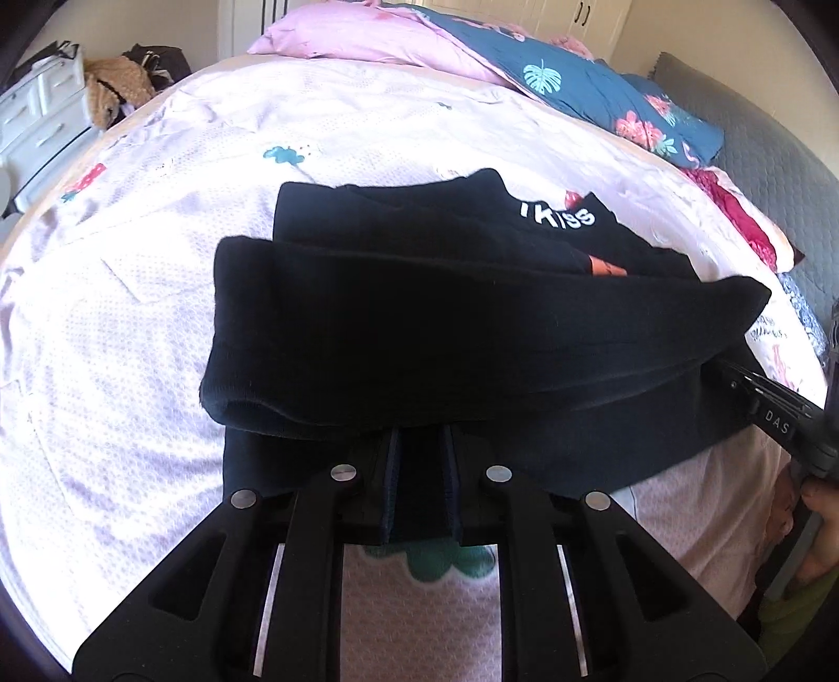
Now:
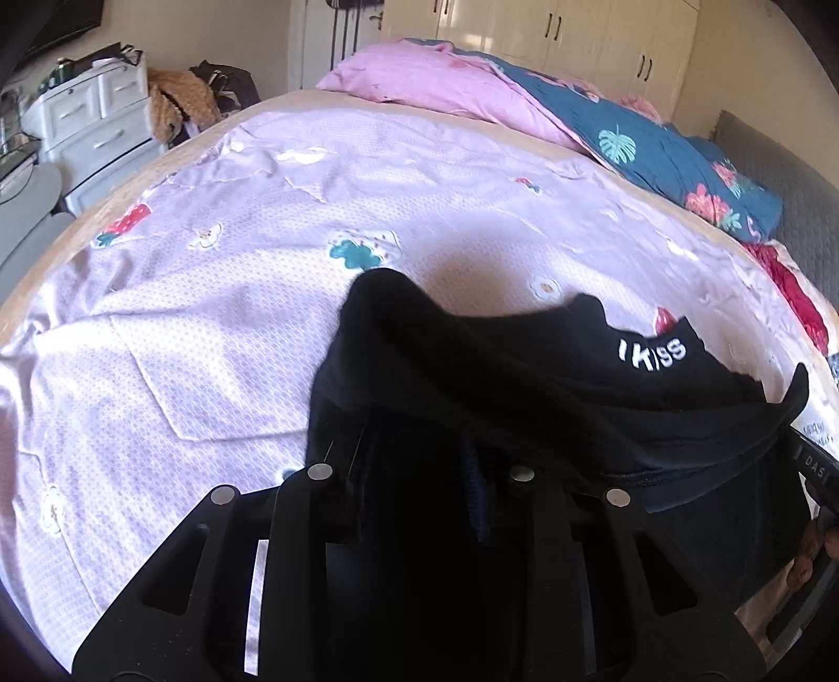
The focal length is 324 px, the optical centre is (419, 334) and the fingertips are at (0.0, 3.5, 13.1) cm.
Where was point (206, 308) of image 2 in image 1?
[165, 209]
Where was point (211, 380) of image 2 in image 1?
[169, 256]
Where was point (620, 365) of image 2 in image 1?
[524, 222]
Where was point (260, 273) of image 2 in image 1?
[207, 181]
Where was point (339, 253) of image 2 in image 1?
[270, 154]
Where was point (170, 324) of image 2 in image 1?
[134, 228]
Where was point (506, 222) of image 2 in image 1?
[419, 131]
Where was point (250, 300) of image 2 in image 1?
[200, 198]
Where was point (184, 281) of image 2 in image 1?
[145, 199]
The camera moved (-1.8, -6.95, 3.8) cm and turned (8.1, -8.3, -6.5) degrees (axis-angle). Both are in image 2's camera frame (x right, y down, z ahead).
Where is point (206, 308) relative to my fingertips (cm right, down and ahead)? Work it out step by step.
Match in image 1: (165, 209)
Lens distortion: too large to triangulate
Depth ~ 17.4 cm
Right of the camera ~ -13.6 cm
Down from the camera ~ -1.7 cm
Offset = (right, down, depth) - fingertips = (-13.6, -1.7, 17.4) - (0.0, 3.5, 13.1) = (-13.6, -5.2, 4.3) cm
Would closing now pinch that exact spot? no
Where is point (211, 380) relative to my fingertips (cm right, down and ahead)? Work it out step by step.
Match in image 1: (169, 256)
Lens distortion: too large to triangulate
Depth ~ 15.3 cm
Right of the camera ~ -11.6 cm
Down from the camera ~ 2.6 cm
Offset = (right, down, depth) - fingertips = (-11.6, 2.6, 15.3) - (0.0, 3.5, 13.1) = (-11.6, -0.9, 2.2) cm
Would closing now pinch that exact spot? no
